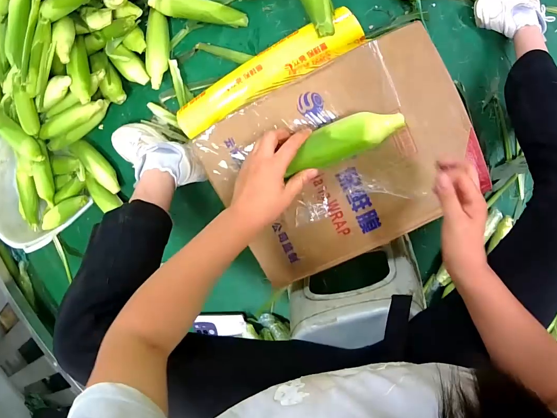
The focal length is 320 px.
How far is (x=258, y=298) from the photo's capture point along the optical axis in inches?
31.86

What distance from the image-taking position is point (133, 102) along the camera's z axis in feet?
2.374

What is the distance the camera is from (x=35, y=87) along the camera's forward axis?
53.4cm

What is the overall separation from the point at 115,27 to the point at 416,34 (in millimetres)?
634

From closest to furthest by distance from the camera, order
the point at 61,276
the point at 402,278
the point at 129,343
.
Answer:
the point at 129,343 → the point at 402,278 → the point at 61,276

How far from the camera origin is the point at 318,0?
1.645 ft

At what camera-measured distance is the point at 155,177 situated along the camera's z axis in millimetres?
613

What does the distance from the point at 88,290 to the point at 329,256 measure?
1.309 feet

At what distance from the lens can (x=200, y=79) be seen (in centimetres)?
68.4

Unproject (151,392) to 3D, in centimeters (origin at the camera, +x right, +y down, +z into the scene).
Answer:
(-12.3, 18.2, 26.2)

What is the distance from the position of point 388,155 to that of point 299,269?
24.5cm

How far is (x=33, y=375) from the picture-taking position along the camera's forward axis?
99.5 centimetres

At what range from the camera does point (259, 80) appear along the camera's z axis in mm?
583

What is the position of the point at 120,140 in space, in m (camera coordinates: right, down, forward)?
(-0.373, -0.164, 0.688)

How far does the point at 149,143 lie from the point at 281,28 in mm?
384

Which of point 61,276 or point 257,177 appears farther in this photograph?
point 61,276

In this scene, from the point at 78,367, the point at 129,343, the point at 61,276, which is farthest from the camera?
the point at 61,276

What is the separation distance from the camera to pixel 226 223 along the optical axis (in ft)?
1.390

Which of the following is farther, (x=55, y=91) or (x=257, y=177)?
(x=55, y=91)

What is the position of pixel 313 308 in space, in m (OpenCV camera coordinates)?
(0.059, 0.166, 0.521)

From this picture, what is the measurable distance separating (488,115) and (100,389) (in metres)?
0.834

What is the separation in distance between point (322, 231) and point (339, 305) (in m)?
0.124
